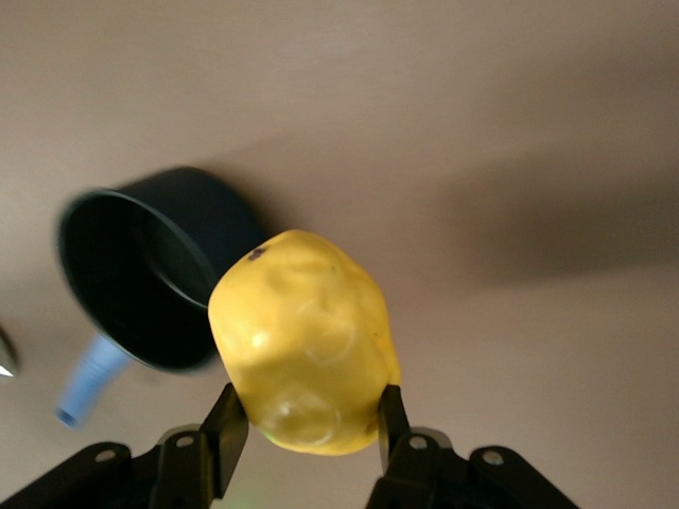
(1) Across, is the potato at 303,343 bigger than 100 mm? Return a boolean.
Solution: false
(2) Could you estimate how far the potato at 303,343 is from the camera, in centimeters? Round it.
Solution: 13
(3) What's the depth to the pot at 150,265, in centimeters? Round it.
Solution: 43
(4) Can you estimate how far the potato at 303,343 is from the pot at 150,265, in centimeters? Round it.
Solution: 35
